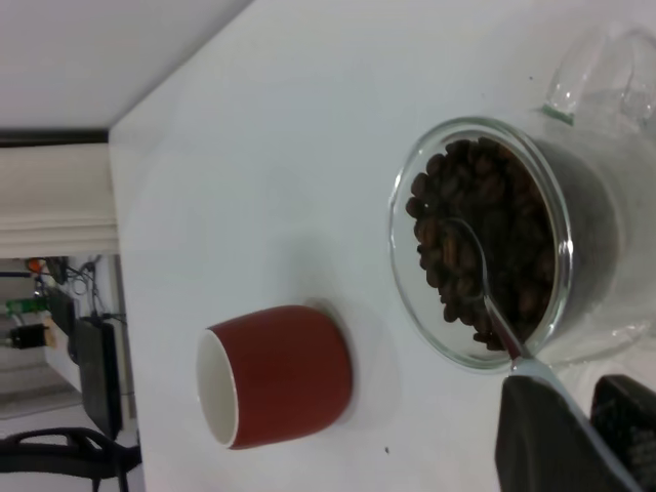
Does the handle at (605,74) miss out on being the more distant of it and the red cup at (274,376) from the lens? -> yes
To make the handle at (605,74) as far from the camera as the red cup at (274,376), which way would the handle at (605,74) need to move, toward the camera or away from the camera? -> away from the camera
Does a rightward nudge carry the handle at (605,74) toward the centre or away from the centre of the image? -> away from the centre
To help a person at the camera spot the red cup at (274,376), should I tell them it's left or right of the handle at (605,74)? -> left
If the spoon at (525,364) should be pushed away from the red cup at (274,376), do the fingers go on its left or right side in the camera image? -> left
